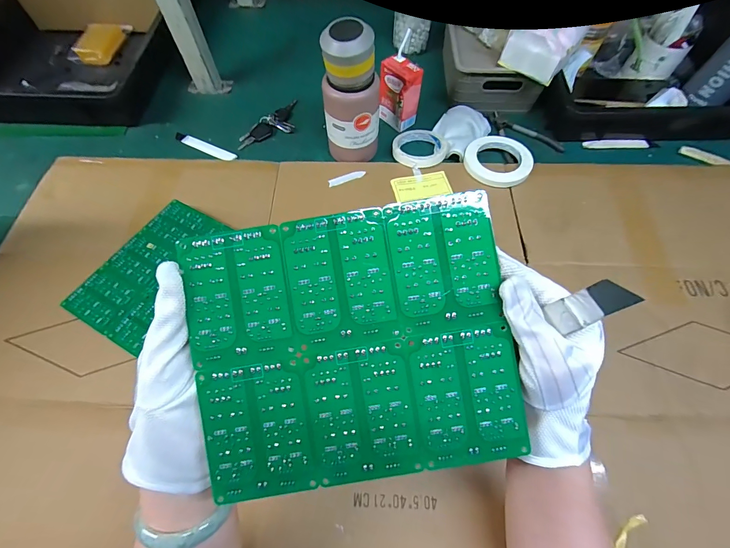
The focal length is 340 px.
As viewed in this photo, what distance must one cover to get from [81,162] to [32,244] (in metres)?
0.173

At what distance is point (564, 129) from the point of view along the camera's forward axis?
614 millimetres

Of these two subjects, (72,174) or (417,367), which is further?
(72,174)

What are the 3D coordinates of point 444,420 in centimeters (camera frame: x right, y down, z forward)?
(5.2, 9.6, 22.3)

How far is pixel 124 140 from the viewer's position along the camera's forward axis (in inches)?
25.15

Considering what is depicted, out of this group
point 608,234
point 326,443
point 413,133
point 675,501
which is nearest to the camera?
point 326,443

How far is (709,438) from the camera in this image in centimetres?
39.5

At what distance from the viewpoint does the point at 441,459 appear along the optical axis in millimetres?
223

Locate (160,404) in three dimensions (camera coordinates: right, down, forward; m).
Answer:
(-0.132, 0.084, 0.219)

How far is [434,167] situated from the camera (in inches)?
23.09

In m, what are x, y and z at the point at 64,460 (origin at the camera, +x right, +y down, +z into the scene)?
(-0.402, 0.249, 0.452)

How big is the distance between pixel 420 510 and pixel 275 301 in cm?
29.7

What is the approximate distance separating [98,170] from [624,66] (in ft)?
3.268

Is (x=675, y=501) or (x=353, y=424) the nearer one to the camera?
(x=353, y=424)

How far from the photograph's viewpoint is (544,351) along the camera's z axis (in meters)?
0.209

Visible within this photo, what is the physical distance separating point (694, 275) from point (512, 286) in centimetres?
47.6

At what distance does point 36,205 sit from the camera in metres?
0.535

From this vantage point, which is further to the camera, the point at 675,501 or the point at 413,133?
the point at 413,133

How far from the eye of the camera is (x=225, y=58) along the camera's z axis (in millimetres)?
768

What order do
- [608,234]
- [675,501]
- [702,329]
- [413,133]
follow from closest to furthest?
[675,501] → [702,329] → [608,234] → [413,133]

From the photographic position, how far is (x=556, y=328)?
0.701 ft

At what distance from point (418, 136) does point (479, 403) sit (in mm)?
527

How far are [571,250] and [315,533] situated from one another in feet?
1.623
